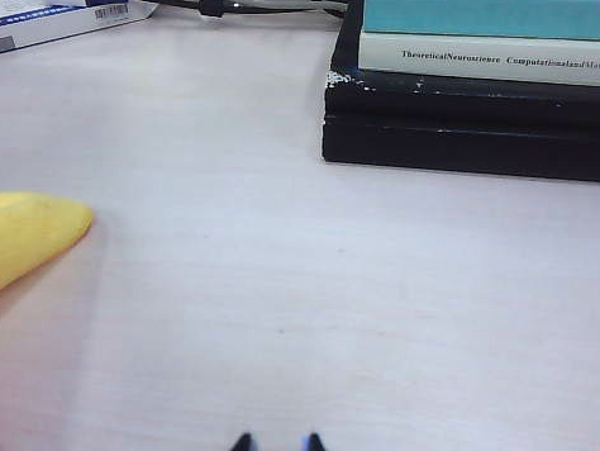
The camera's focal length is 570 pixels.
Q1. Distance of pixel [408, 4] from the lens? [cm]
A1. 34.2 cm.

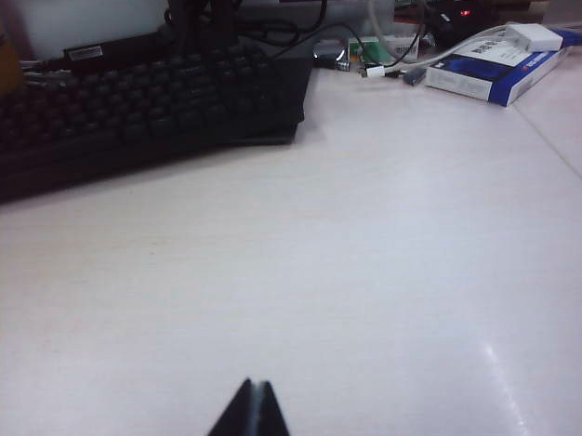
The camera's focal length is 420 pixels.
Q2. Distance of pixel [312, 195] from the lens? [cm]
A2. 34.8 cm.

